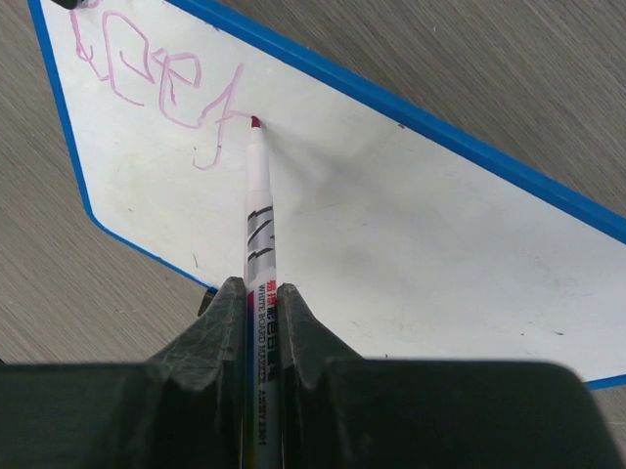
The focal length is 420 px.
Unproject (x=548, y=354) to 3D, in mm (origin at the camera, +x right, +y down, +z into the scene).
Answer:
(112, 58, 213)

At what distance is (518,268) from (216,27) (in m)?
0.145

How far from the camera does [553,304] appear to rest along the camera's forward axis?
0.610ft

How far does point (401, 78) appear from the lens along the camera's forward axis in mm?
308

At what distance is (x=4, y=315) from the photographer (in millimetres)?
336

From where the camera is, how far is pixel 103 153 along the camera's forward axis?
0.221 m

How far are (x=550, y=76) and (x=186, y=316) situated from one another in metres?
0.320

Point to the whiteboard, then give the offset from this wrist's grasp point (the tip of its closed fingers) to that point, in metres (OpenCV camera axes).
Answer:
(420, 244), offset (0.063, -0.015, 0.039)

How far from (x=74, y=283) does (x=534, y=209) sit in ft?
1.085

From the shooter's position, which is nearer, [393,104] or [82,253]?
[393,104]

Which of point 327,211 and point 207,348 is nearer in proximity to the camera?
point 207,348

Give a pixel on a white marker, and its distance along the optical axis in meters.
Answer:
[260, 225], 0.138 meters

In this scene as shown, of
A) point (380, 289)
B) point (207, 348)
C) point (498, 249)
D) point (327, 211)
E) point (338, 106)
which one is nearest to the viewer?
point (207, 348)

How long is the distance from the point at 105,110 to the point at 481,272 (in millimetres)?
186

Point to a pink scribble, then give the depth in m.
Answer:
(148, 45), 0.154 m

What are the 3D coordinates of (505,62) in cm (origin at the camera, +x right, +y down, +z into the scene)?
(13.2, -12.0, 30.7)

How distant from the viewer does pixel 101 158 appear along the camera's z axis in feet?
0.742

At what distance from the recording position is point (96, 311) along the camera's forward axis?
335 mm

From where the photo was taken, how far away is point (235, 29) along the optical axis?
0.442 feet

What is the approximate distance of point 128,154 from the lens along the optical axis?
213mm
